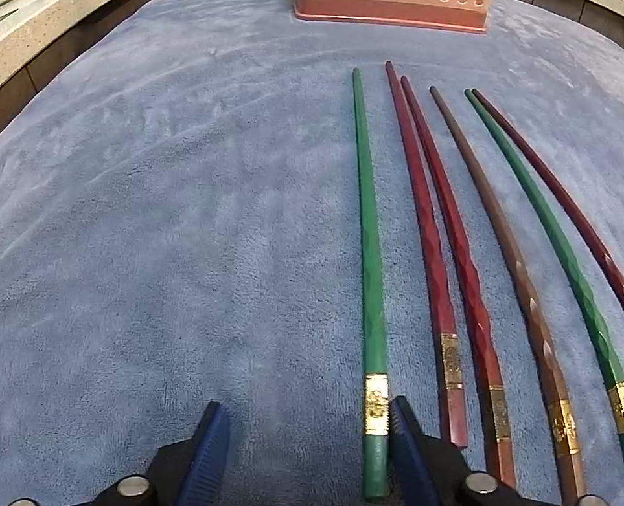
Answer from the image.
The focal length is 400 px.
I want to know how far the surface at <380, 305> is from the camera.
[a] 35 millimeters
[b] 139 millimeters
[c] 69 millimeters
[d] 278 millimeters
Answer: [b]
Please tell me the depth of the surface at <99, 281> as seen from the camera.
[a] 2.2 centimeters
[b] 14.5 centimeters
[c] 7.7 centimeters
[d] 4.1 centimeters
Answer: [b]
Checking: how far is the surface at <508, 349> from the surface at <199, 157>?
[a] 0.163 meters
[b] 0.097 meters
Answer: [a]
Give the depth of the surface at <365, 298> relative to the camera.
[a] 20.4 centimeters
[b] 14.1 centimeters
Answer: [b]
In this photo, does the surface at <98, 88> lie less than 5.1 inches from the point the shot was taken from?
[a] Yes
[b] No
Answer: [b]
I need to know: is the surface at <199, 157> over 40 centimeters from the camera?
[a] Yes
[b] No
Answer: [b]
